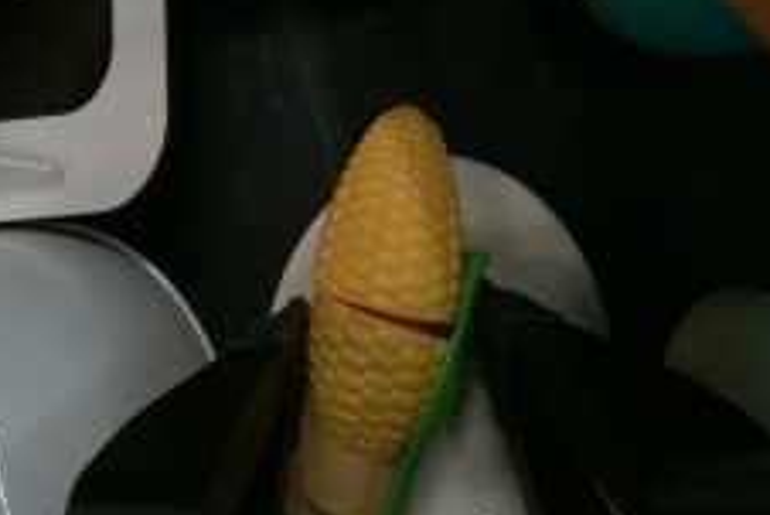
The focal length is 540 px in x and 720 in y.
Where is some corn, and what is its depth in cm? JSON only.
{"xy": [390, 243], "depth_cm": 12.5}
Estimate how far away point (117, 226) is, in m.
0.167
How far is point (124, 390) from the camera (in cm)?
13.1
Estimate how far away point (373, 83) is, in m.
0.167
